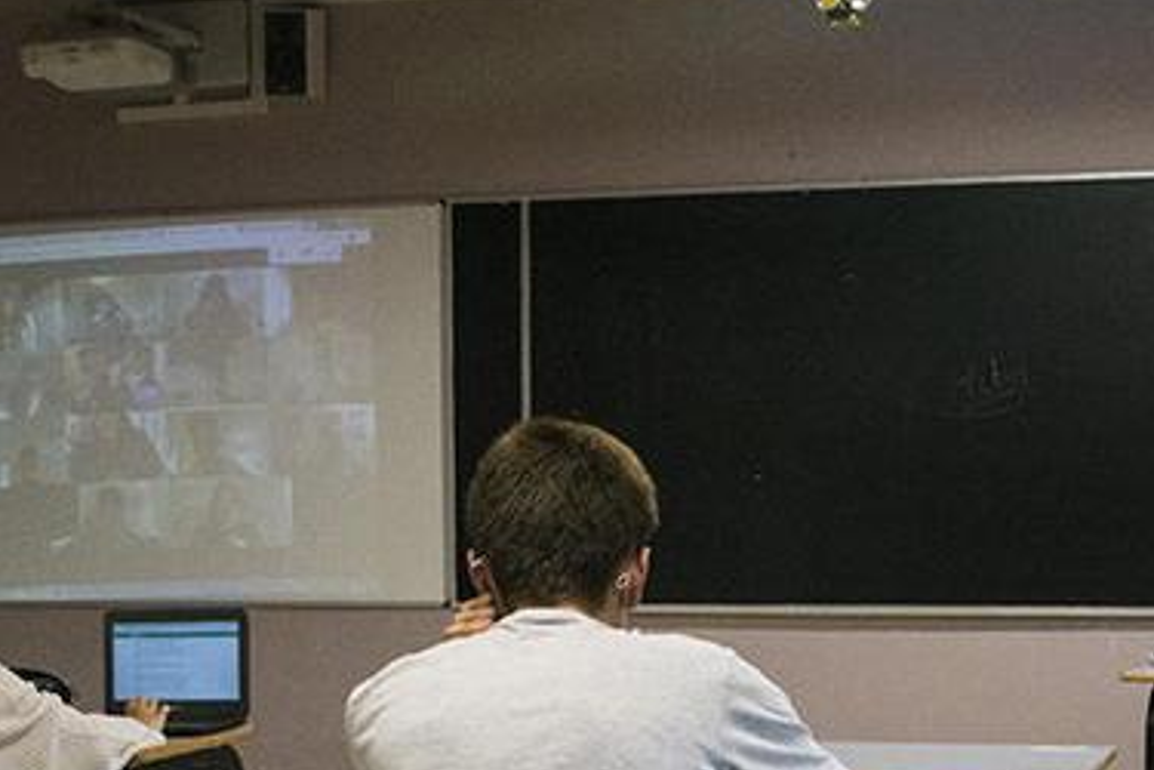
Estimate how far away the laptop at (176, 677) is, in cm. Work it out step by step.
Edge pixels: (104, 670), (250, 670)
Real size ≈ 30.0 cm
Size in pixels = 250 - 104 = 146 px
Focal length ≈ 2170 px
Depth = focal length * real size / size in pixels = 2170 * 30.0 / 146 = 445.9 cm
